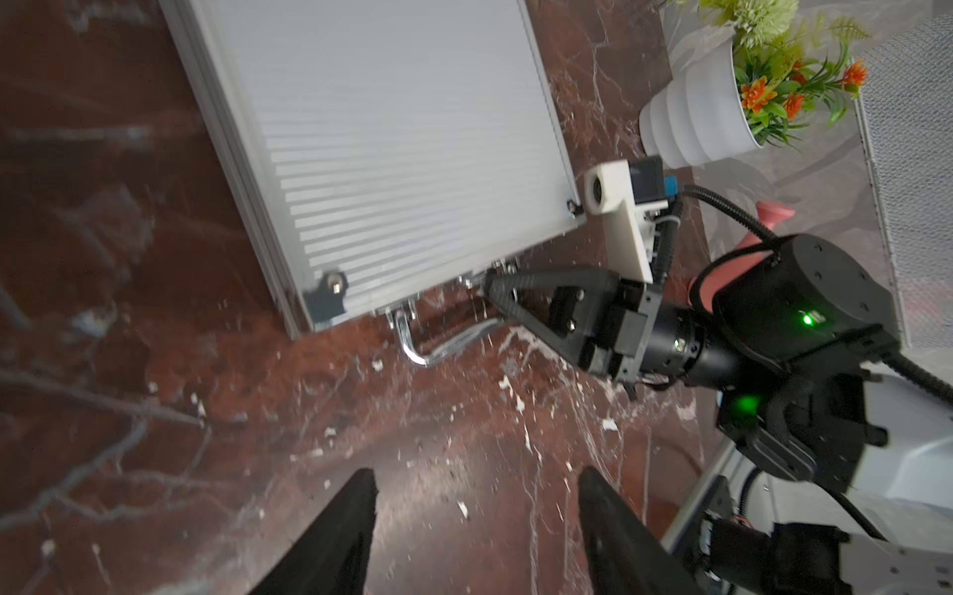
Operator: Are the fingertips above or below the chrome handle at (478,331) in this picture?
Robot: Below.
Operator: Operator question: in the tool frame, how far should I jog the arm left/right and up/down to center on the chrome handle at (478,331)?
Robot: Right 0.3 cm, down 4.8 cm.
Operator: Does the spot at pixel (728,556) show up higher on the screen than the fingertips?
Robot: No.
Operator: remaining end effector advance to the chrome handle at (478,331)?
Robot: Approx. 15.1 cm.
